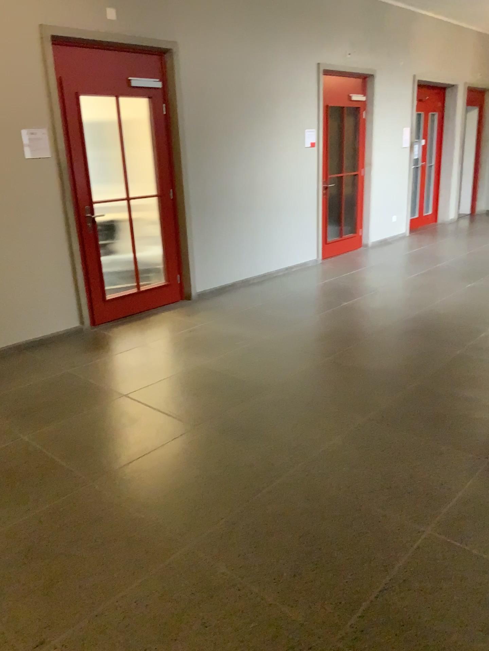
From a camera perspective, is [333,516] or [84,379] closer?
[333,516]

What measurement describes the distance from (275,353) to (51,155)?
2393mm

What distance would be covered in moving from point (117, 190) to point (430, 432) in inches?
134

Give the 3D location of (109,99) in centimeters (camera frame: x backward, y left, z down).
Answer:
(-467, 116, -189)

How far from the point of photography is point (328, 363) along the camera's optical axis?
392 cm

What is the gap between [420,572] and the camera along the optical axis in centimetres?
197

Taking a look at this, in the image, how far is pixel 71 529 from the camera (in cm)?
228

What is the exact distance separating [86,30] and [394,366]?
356 cm

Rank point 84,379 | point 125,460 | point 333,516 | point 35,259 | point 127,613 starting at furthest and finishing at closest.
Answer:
point 35,259 → point 84,379 → point 125,460 → point 333,516 → point 127,613

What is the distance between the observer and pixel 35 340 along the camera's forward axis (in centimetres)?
453

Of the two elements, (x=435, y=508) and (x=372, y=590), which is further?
(x=435, y=508)

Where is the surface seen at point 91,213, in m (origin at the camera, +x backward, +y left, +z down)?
(-4.73, 1.33, -0.92)

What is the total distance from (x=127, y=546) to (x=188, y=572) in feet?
0.97

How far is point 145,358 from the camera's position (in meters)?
4.16

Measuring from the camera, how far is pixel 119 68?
4.70 meters

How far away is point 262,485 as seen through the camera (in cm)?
253

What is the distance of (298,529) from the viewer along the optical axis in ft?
7.30

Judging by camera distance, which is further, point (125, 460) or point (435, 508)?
point (125, 460)

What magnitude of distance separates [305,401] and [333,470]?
768 millimetres

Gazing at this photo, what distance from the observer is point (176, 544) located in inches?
85.4

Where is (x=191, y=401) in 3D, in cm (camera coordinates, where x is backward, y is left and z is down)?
(-342, 33, 53)

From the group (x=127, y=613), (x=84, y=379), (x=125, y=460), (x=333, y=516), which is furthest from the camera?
(x=84, y=379)

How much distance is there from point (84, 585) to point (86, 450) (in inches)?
38.7
